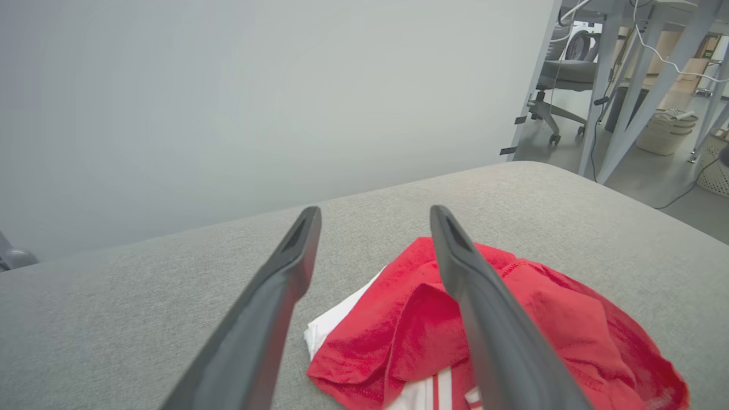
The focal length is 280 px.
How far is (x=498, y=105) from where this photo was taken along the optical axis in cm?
73.2

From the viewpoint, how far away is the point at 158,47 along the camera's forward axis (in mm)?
418

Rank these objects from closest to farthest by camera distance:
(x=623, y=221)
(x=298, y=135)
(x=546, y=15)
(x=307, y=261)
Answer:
(x=307, y=261) → (x=623, y=221) → (x=298, y=135) → (x=546, y=15)

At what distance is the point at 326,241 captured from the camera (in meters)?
0.332

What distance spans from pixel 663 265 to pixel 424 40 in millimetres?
536

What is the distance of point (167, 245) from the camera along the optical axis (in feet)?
1.102

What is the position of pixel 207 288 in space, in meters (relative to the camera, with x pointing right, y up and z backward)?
(-0.151, -0.091, -0.266)

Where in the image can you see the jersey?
(570,324)

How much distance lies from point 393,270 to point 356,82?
433mm

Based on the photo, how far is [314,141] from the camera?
59.1 cm

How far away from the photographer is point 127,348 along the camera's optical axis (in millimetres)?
212

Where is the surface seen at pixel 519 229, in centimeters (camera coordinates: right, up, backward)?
(20.6, -4.4, -36.3)

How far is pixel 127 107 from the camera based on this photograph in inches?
17.38

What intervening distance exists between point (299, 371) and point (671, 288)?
0.395 m

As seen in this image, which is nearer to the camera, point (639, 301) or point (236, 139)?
point (639, 301)

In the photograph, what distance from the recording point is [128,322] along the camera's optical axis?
233mm

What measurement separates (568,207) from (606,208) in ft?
0.229

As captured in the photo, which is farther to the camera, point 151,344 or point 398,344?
point 151,344
